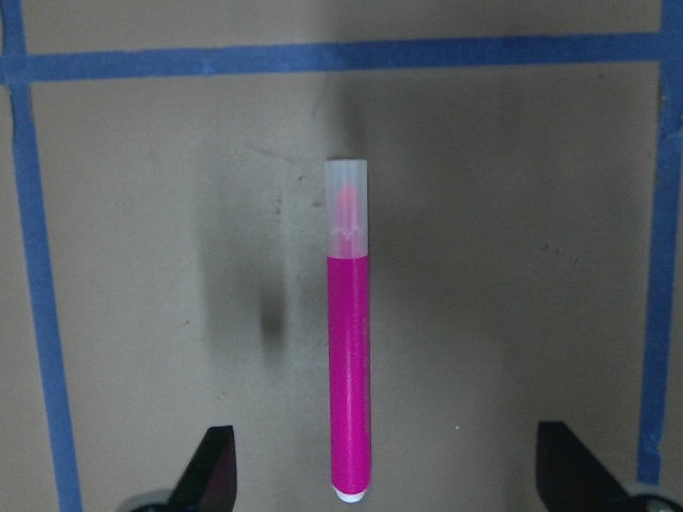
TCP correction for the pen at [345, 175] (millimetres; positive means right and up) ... -12, +84
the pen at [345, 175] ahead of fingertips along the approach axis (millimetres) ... 17
